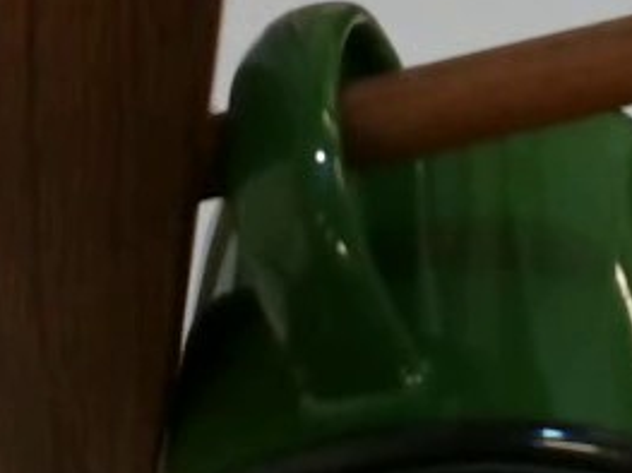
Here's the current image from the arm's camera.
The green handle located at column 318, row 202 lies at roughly 0.15 metres from the camera.
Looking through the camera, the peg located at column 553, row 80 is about 0.14 metres away.
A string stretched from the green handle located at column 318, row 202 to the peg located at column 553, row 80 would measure 0.03 metres.
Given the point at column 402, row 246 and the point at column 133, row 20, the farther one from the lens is the point at column 402, row 246.
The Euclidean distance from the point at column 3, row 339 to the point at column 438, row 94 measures 0.06 metres.
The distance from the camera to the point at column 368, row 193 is 0.17 metres.
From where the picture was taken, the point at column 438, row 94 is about 0.15 metres away.
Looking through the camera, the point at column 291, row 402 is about 0.16 metres away.
